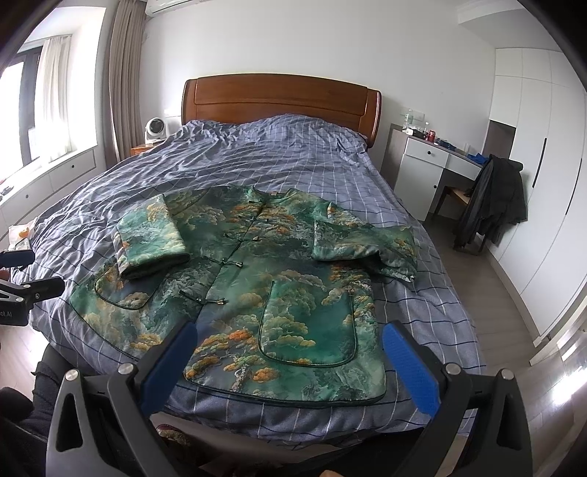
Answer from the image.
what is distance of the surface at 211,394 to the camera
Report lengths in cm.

It's about 24.4 cm away.

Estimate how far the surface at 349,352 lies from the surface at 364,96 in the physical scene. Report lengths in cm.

It's about 210.0 cm.

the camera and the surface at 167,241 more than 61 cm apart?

no

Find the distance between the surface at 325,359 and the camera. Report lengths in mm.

It's 279 mm away.

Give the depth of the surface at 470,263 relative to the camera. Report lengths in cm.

Looks like 154.0 cm.

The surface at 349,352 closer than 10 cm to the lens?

no

